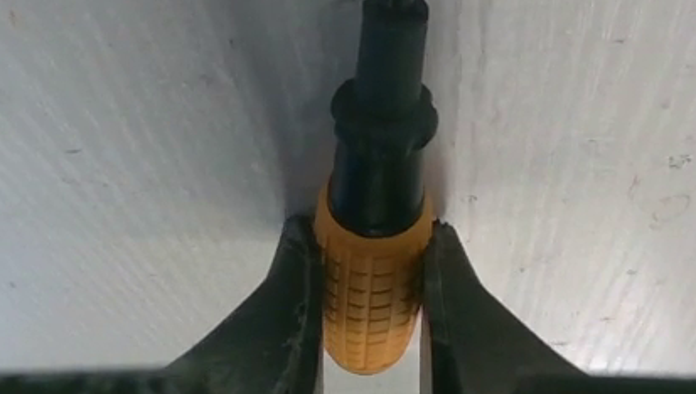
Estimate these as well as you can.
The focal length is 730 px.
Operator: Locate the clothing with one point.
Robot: I'd need a view that shows the clothing, and this one doesn't.
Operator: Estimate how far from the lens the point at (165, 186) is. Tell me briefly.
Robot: The camera sees the point at (165, 186) at a depth of 13.8 cm.
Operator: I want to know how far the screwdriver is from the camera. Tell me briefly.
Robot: Seen from the camera, the screwdriver lies at a depth of 12.9 cm.
